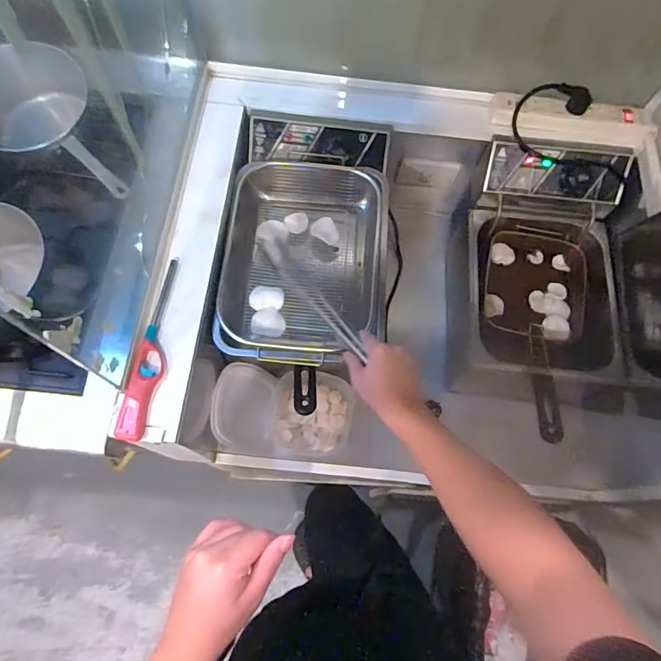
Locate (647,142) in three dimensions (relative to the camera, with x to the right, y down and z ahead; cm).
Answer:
(56.0, -33.1, 81.6)

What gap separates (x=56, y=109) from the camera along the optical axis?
768mm

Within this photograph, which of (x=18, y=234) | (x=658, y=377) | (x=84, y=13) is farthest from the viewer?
(x=658, y=377)

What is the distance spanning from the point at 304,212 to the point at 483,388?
509mm

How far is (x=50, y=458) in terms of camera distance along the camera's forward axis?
1.304 meters

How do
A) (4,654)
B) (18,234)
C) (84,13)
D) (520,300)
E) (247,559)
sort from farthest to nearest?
(4,654) > (520,300) > (18,234) > (84,13) > (247,559)

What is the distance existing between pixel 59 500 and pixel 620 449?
144.7cm

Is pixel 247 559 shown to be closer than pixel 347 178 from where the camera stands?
Yes

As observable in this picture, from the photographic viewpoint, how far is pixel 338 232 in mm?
811

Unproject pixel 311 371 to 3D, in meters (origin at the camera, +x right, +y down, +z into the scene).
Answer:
(-0.029, 0.065, 0.711)

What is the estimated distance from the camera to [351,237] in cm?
82.3

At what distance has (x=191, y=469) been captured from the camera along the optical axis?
1256mm

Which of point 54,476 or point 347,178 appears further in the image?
point 54,476

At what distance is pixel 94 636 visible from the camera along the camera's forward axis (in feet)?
4.190

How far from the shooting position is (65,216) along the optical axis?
73.2 cm

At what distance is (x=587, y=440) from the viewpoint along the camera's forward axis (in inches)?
33.51

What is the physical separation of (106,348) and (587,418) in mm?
844

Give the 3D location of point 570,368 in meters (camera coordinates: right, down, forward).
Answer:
(0.457, 0.074, 0.864)

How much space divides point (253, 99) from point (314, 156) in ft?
0.490

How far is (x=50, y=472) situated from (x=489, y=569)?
132.5 cm

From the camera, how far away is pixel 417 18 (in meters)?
0.695

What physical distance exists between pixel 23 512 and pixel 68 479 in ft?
0.599

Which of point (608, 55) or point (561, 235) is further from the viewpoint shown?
point (561, 235)
